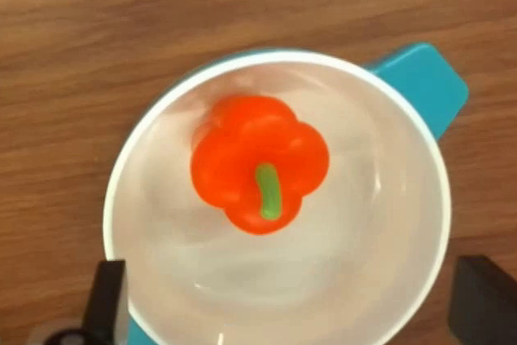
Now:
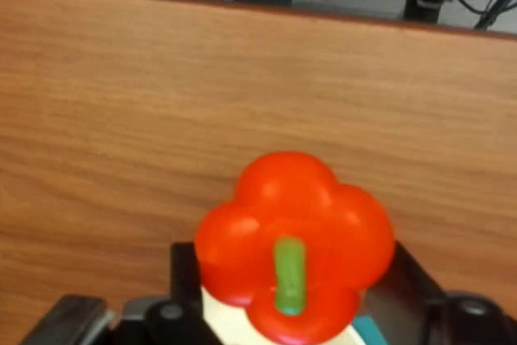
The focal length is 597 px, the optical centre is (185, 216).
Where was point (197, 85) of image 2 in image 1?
out of view
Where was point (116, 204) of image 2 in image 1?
[21, 3]
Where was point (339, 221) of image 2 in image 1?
moved
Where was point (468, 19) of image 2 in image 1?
out of view
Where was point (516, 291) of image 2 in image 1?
out of view
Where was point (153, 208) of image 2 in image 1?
out of view
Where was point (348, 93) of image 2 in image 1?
out of view
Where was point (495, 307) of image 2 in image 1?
on the gripper
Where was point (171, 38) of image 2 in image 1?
out of view
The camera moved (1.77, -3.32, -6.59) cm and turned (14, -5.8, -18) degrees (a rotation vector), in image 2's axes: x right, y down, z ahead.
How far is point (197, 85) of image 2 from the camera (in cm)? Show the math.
In image 1: out of view, so can't triangulate
Estimated depth ≈ 33.4 cm
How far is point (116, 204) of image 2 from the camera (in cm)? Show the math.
In image 1: (21, 3)
Lens distortion: small
Corrected for the turn = (21, 3) rotated by (-14, 5.8, 18) degrees = (138, 130)
Disparity in y = 130 − 204 = -74 px
Pixels from centre = 130 − 216 = -86 px
Depth = (focal length × move down − pixels from centre × move ahead) ÷ disparity = (597 × (-3.32) − (-86) × (-6.59)) ÷ (-74) = (-1982.04 − 566.74) ÷ (-74) = -2548.78 ÷ (-74) = 34.4 cm
